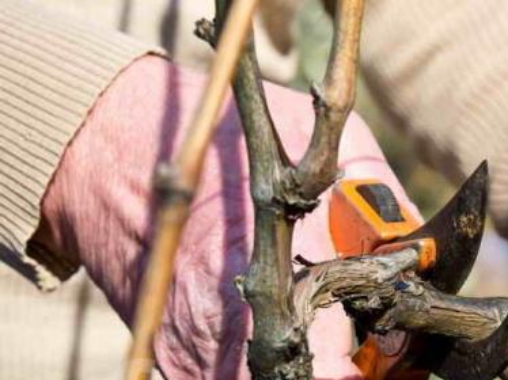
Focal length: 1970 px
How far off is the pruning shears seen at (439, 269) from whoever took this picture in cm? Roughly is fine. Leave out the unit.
73
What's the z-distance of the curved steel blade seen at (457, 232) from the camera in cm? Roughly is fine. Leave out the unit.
72
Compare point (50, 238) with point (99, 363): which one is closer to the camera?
point (50, 238)
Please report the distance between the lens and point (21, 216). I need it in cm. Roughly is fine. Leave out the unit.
86
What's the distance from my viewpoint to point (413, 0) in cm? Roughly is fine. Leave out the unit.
122
